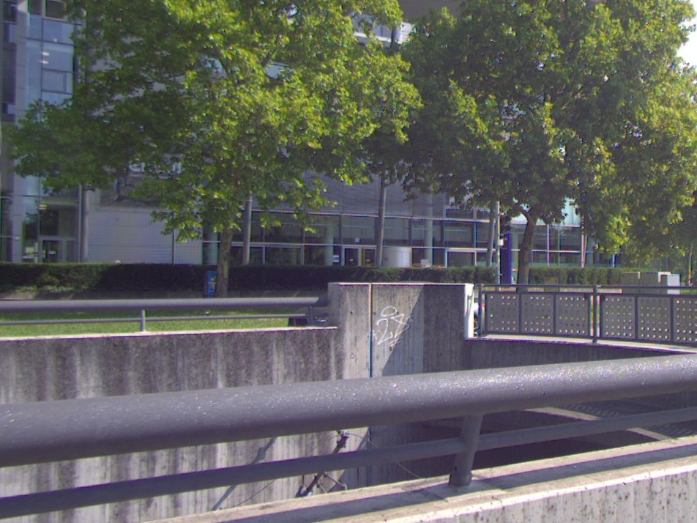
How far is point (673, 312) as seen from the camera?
8.80m

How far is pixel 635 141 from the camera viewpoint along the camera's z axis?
81.7 feet

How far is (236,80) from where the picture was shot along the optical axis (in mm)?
20120

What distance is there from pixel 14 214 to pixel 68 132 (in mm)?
20992

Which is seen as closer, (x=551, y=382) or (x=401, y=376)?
(x=551, y=382)

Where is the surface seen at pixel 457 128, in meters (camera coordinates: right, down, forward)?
(3.60, -4.18, 23.31)

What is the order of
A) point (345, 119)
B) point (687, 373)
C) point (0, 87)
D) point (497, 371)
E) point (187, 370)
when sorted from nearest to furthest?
1. point (687, 373)
2. point (187, 370)
3. point (497, 371)
4. point (345, 119)
5. point (0, 87)

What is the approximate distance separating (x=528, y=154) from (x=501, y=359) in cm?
1470

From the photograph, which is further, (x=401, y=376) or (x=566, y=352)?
(x=401, y=376)

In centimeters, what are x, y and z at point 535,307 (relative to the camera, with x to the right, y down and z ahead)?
(277, 66, 1041)

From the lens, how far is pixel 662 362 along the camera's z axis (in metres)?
8.70

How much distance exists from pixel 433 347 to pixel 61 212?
3750 cm

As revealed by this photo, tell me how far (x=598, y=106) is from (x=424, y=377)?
16916 millimetres

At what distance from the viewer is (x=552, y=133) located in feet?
76.0

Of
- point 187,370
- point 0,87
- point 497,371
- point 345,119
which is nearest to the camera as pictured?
point 187,370

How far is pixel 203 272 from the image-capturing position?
26600 millimetres

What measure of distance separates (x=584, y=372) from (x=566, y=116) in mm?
16539

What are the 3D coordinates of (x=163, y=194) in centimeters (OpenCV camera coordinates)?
(-479, -170, 1990)

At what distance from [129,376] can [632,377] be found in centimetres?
641

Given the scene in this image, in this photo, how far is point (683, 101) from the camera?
26.3 meters

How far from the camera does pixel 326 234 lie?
50.0 metres

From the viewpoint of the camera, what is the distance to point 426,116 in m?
24.0
